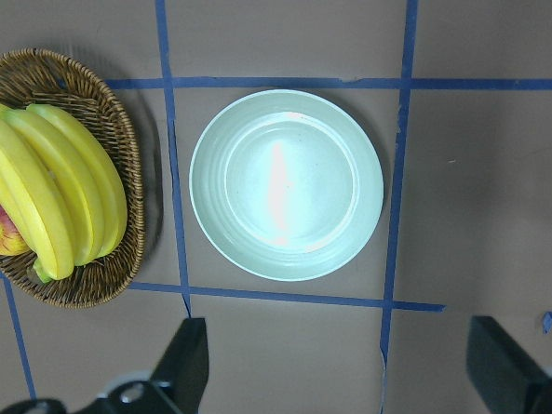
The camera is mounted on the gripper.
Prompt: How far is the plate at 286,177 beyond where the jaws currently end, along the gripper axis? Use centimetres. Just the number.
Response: 30.1

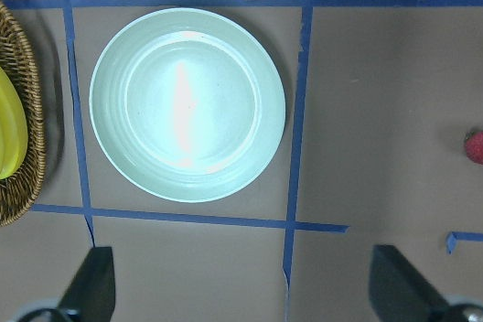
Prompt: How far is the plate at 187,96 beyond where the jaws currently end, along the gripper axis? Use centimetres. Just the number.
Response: 29.0

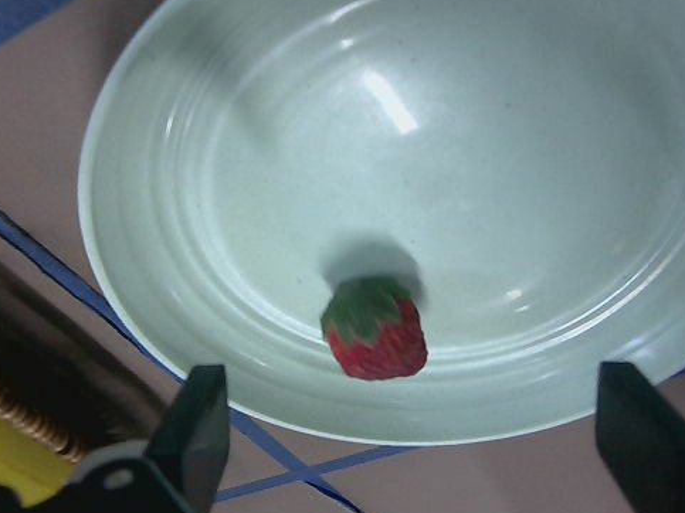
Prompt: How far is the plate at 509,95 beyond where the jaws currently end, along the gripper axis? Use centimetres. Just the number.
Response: 2.5

